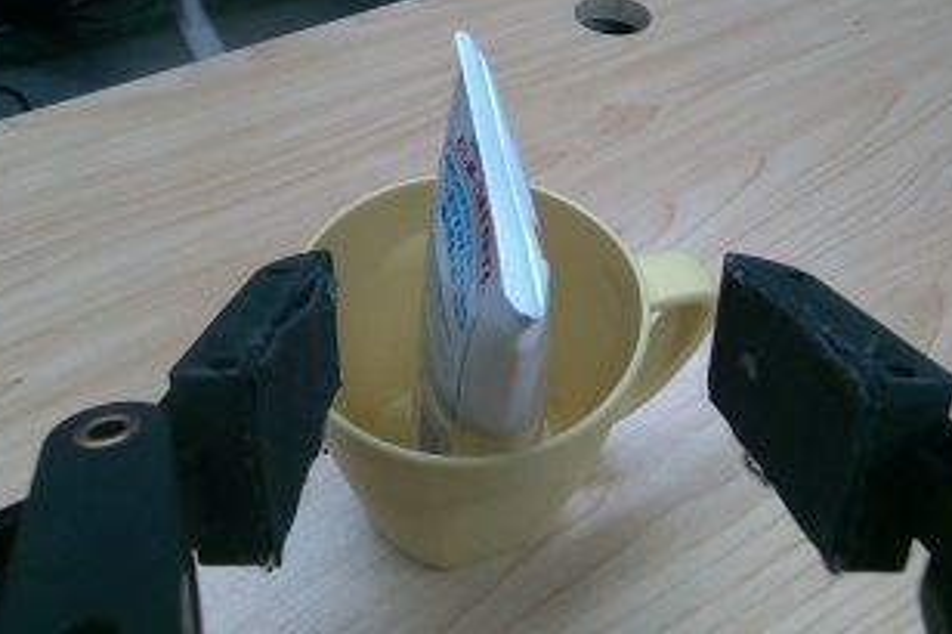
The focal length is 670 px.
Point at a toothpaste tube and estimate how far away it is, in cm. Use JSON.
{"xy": [486, 264], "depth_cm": 10.0}
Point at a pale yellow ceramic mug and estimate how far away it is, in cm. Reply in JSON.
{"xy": [462, 508], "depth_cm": 15.5}
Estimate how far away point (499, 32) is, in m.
0.422
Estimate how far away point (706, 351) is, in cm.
27.1
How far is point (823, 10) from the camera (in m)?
0.444
